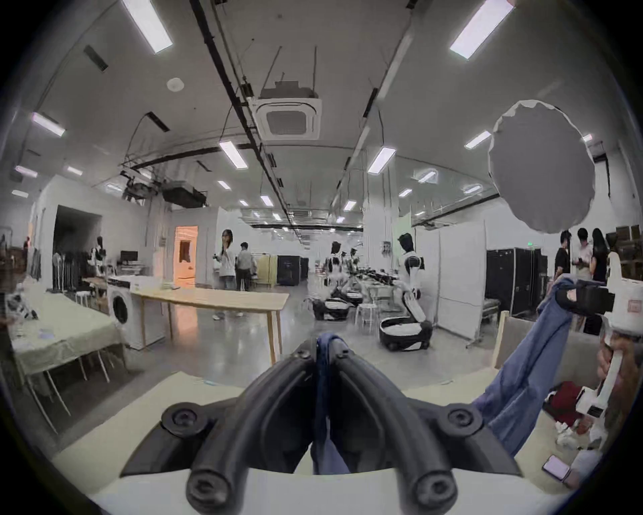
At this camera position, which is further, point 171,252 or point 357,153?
point 171,252

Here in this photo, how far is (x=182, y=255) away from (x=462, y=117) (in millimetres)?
10296

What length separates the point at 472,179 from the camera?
20.553 ft

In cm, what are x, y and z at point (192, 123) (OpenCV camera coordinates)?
(-383.7, -397.1, 383.2)

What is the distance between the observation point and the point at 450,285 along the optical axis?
8.754ft

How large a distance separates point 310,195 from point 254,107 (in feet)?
23.876

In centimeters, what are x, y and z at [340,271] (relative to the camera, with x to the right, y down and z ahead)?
(36.1, 25.4, 359.8)

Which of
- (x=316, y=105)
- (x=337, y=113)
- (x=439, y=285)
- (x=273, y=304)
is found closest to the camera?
(x=273, y=304)

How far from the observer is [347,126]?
15.288 feet

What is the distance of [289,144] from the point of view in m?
5.748

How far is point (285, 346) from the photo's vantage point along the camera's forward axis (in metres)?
2.381

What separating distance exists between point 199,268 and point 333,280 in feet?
16.953

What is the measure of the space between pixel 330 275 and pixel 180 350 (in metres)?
2.812

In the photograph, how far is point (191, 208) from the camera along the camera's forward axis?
19.727 feet

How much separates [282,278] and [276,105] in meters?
6.437

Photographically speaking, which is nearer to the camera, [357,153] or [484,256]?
[484,256]

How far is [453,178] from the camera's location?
6.561 metres

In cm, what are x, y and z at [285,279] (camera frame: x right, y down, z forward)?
(-148.5, 86.3, 768.3)

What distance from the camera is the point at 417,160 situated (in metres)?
5.989

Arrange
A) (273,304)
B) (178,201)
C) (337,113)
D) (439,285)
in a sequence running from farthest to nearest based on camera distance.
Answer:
1. (178,201)
2. (337,113)
3. (439,285)
4. (273,304)

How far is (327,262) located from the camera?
3779 millimetres

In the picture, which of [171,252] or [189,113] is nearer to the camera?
[189,113]

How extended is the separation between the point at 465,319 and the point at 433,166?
6424 millimetres
